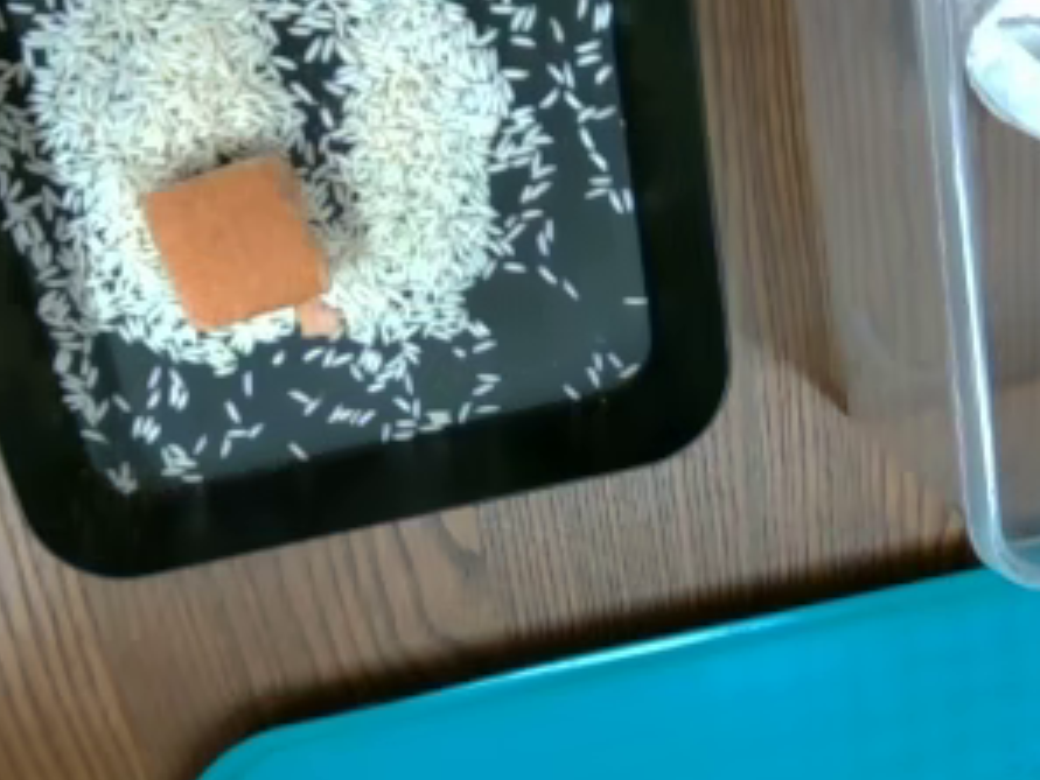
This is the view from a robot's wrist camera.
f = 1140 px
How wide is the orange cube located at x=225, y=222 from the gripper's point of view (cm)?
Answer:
3.7cm
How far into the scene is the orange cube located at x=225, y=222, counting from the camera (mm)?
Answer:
281mm
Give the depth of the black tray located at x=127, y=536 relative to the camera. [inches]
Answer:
12.8in
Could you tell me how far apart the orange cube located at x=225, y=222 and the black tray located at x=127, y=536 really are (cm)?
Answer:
9.6cm
